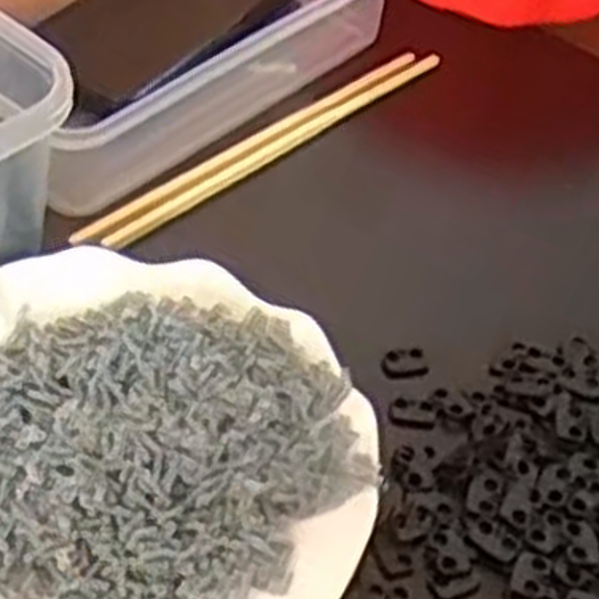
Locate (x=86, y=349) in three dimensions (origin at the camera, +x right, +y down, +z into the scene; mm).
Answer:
(-78, 18, 434)

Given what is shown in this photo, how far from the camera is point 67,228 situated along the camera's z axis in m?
0.519

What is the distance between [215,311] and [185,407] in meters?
0.062

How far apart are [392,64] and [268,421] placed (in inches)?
10.51

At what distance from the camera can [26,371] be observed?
432 mm

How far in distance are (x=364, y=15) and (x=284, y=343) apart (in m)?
0.262

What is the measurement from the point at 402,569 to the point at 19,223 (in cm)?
20.6

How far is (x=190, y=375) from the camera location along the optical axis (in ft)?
1.384

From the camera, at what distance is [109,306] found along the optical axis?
1.503ft

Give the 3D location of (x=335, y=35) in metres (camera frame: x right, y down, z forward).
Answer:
(0.020, -0.145, 0.649)

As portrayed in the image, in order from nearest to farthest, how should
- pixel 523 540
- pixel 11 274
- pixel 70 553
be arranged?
pixel 70 553
pixel 523 540
pixel 11 274

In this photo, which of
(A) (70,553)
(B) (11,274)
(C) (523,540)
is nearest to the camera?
(A) (70,553)

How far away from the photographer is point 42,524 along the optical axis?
38.1cm

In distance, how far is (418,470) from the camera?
1.445 feet

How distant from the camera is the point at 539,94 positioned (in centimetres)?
63.5

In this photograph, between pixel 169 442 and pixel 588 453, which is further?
pixel 588 453

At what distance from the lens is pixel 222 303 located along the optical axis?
46.5cm

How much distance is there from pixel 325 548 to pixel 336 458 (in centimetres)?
3.4

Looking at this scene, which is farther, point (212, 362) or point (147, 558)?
point (212, 362)

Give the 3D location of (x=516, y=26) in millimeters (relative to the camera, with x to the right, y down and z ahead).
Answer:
(119, -150, 650)

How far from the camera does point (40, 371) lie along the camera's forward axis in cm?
43.2

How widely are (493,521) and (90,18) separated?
390 millimetres

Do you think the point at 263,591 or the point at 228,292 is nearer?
the point at 263,591
